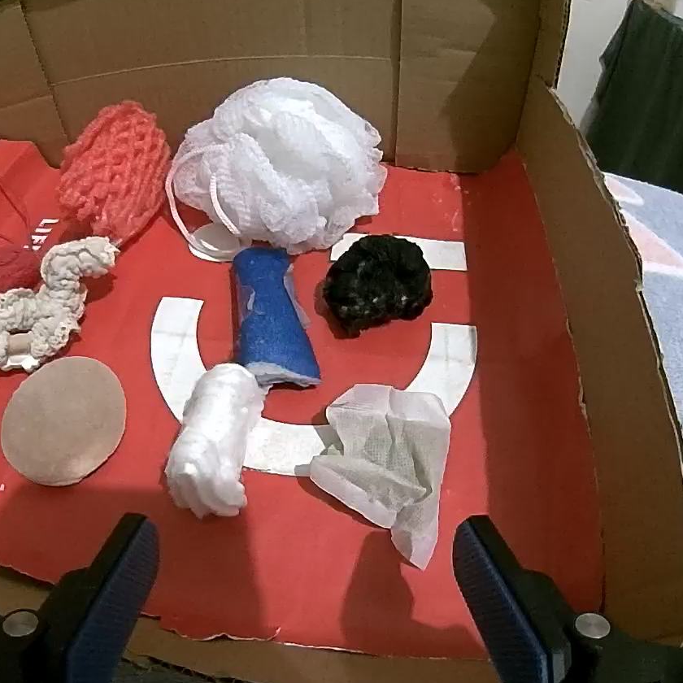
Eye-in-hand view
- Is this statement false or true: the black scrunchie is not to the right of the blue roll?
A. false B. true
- A. false
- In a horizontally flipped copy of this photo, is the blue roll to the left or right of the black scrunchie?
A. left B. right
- B. right
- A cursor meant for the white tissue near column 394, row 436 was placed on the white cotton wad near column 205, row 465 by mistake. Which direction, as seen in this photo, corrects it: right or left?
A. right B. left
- A. right
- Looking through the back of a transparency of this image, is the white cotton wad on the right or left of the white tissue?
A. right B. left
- A. right
